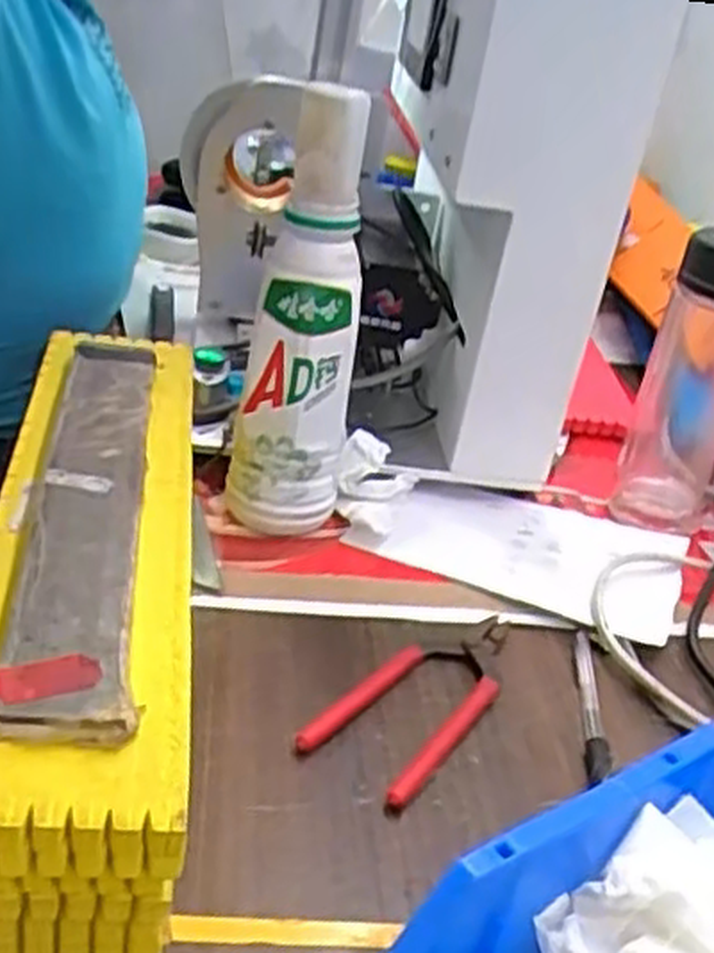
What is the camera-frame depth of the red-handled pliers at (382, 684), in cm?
49.9
